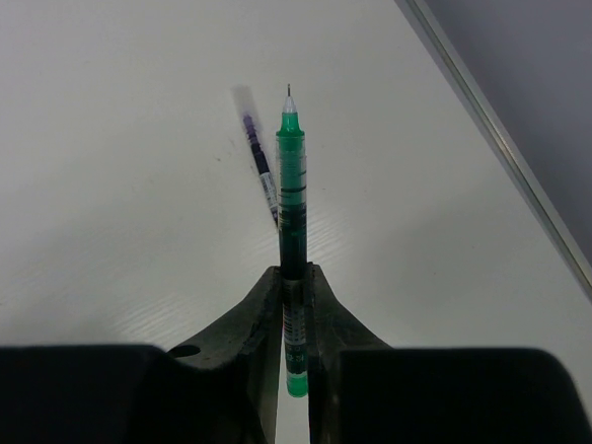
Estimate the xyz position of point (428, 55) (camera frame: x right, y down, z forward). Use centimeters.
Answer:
(12.8, -16.1, 38.1)

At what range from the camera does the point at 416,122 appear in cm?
36.7

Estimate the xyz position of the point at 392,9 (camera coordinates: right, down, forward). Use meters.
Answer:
(0.095, -0.209, 0.388)

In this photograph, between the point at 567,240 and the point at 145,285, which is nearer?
the point at 145,285

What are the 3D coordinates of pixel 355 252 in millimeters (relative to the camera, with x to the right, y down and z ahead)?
(50, 26, 338)

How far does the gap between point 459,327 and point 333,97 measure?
0.756 feet

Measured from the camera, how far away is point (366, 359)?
1.37 inches

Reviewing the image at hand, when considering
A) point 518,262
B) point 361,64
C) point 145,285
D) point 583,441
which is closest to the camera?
point 583,441

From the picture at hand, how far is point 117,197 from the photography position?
33.3 centimetres

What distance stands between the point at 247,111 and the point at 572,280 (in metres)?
0.33

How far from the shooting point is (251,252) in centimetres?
33.2

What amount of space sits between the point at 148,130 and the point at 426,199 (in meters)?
0.25

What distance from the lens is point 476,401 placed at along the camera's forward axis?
0.03 meters

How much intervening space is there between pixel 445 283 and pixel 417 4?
27.8cm

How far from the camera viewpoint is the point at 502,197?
35.9 cm

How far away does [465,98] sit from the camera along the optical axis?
38.1cm

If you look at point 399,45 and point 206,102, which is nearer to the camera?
point 206,102

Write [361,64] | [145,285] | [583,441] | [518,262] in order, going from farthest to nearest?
[361,64] → [518,262] → [145,285] → [583,441]

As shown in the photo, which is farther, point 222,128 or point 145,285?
point 222,128

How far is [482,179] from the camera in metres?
0.36

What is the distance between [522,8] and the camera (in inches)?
12.75

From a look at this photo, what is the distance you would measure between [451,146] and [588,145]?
109 millimetres

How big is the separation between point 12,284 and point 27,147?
112mm
